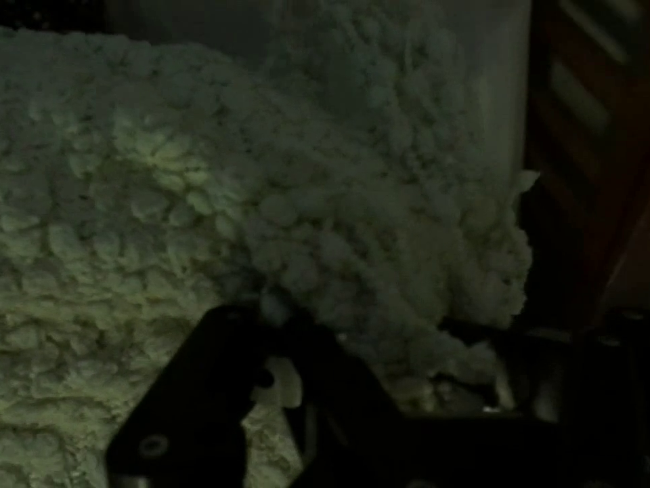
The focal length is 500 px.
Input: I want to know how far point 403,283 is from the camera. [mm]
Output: approximately 131 millimeters
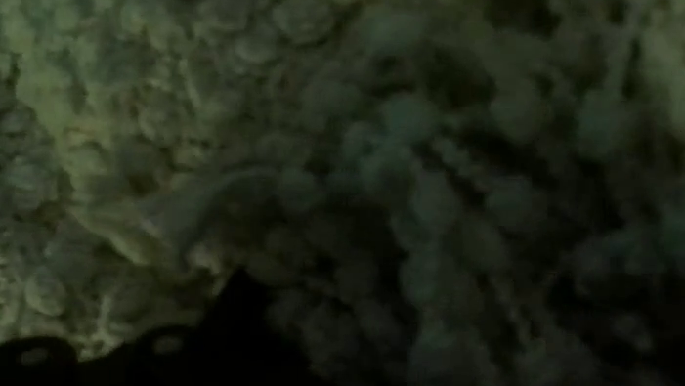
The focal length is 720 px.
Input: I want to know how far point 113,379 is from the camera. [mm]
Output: approximately 107 millimeters
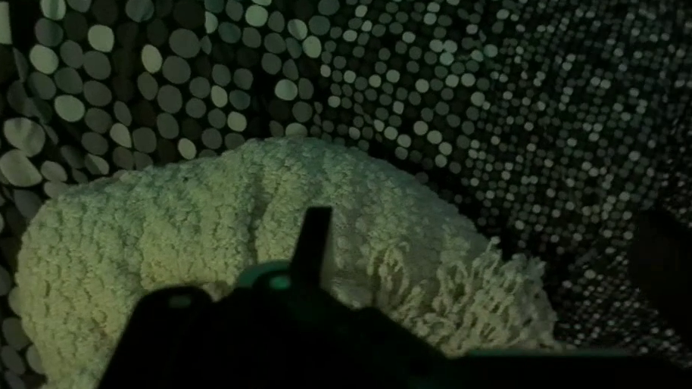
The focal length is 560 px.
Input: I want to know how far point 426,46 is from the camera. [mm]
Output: approximately 520 millimeters
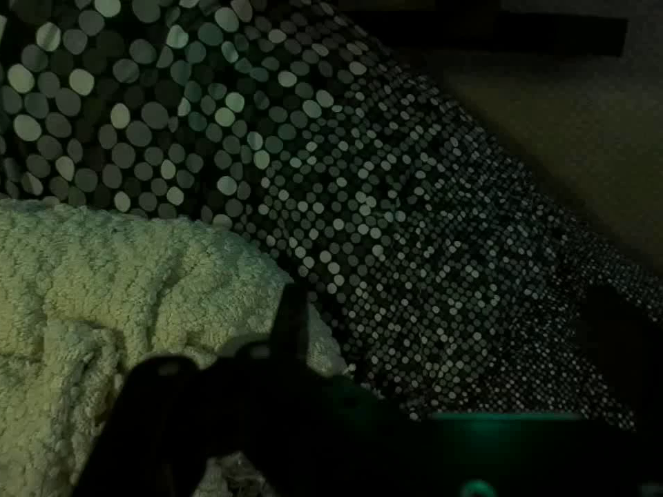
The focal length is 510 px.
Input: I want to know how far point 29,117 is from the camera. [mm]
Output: approximately 610 millimeters
